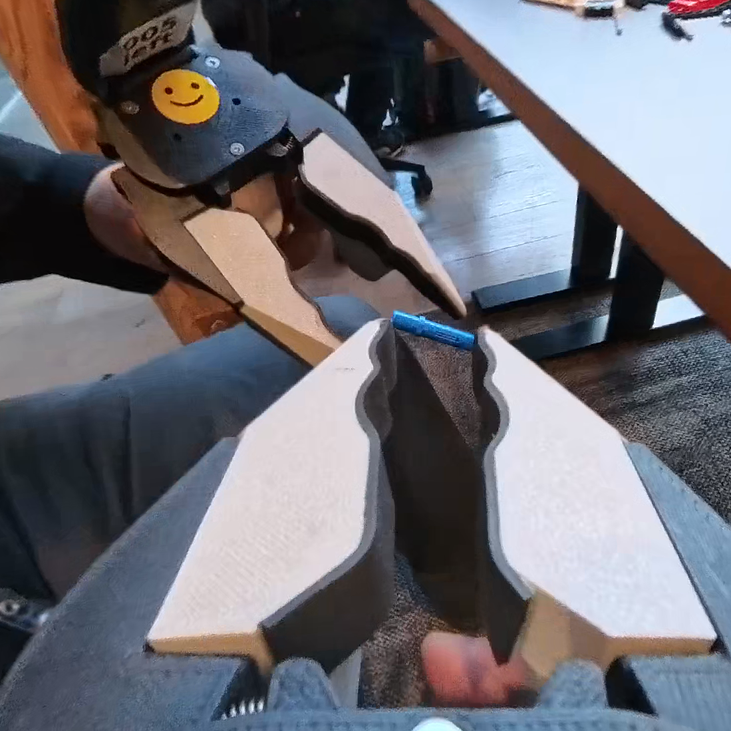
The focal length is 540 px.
Q: How far into the scene is the surface at [690, 341], counting from the camera? Answer in a sentence.
A: The surface at [690, 341] sits about 40.8 inches away.
Q: I want to know how far the surface at [326, 515] is from the camera. Tell me briefly.
A: About 3.2 inches.
Q: does the surface at [187, 99] sit closer to the lens than the surface at [505, 120] does
Answer yes or no.
A: Yes.
Q: From the surface at [231, 707], how far is the surface at [505, 120]? Tell me briefly.
A: Estimated: 84.8 inches.
Q: Compute the depth of the surface at [231, 707] in camera coordinates. Answer in a sentence.
A: I'd estimate 2.3 inches.
